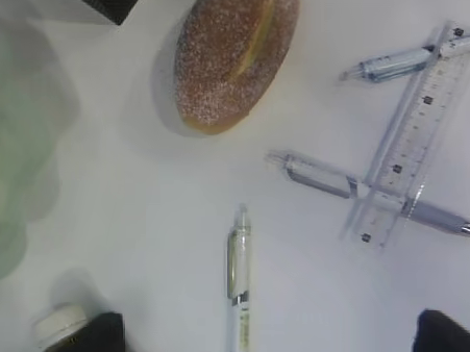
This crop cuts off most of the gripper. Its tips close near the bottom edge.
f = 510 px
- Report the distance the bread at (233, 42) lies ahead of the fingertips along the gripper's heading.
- 21.2 cm
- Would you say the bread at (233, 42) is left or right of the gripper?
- left
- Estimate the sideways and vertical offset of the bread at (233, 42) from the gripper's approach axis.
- left 1.9 cm / up 5.8 cm
